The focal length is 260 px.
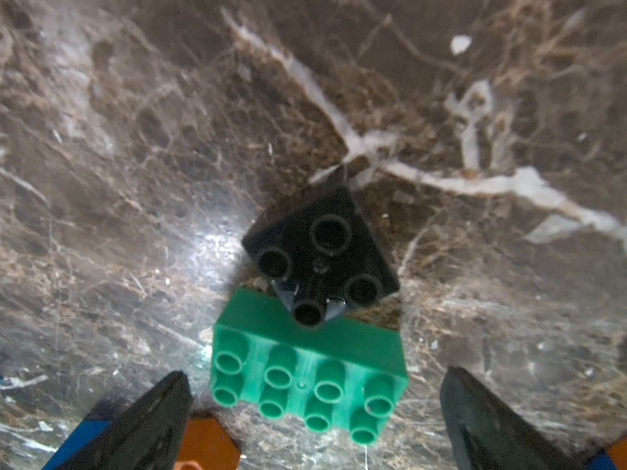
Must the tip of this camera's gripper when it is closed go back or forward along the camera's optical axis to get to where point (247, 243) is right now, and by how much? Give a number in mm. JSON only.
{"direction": "back", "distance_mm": 27}

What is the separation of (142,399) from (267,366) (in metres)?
0.04

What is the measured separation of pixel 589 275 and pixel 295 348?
0.308 ft

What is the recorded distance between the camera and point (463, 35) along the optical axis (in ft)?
0.20

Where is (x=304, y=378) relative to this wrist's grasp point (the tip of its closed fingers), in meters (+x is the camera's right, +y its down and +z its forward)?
(-0.005, -0.006, -0.007)

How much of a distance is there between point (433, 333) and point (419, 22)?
90mm

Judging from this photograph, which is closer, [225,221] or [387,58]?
[387,58]

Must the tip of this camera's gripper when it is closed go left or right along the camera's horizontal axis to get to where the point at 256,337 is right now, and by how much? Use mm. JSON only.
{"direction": "left", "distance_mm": 20}

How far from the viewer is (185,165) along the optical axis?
8.3cm

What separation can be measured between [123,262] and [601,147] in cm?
15.6

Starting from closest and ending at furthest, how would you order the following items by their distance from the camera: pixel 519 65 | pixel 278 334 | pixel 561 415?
pixel 519 65 < pixel 278 334 < pixel 561 415

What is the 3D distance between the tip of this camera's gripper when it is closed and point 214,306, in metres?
0.05

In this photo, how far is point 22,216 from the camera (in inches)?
3.96

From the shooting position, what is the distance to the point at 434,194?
0.08m

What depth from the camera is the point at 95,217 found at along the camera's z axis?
0.316 ft

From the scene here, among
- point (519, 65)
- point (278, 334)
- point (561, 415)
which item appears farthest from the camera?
point (561, 415)

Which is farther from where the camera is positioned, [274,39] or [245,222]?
[245,222]

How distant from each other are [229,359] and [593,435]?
0.15 metres

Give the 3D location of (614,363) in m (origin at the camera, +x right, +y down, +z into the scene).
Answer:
(0.107, 0.043, 0.092)

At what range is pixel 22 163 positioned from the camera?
3.60 inches

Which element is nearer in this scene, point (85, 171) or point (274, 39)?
point (274, 39)

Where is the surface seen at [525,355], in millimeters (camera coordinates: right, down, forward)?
(78, 41, 96)

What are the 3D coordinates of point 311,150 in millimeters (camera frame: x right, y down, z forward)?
(-1, -23, 76)

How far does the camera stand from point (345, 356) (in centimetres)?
8.4

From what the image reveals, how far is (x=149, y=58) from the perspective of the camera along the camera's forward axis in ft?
0.24

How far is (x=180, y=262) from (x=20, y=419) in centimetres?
17.9

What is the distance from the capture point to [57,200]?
0.314 ft
